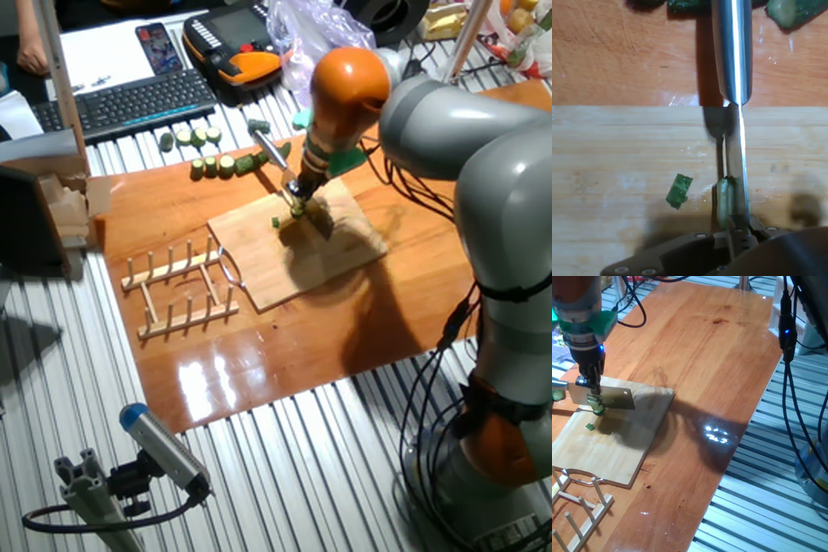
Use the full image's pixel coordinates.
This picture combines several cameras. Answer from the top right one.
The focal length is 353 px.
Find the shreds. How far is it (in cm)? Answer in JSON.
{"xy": [679, 190], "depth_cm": 28.9}
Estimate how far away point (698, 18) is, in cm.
31.8
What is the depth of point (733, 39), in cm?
20.2
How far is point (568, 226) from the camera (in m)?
0.29
